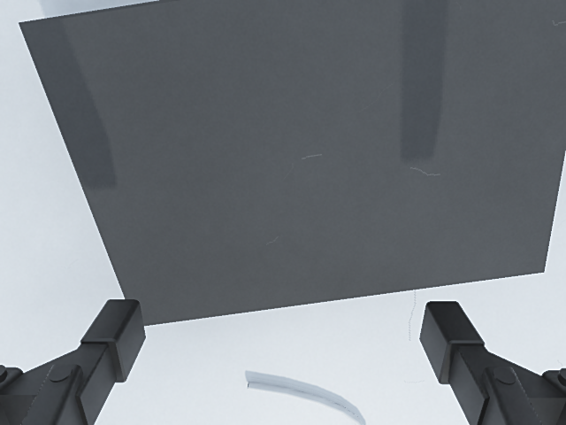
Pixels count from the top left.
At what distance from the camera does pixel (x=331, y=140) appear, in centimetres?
11.7 centimetres
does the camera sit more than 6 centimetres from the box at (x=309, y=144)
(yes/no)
Yes
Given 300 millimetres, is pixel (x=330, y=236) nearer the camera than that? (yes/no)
Yes
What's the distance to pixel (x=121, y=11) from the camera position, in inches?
4.0 inches
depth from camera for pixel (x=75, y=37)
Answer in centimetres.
10.2 centimetres
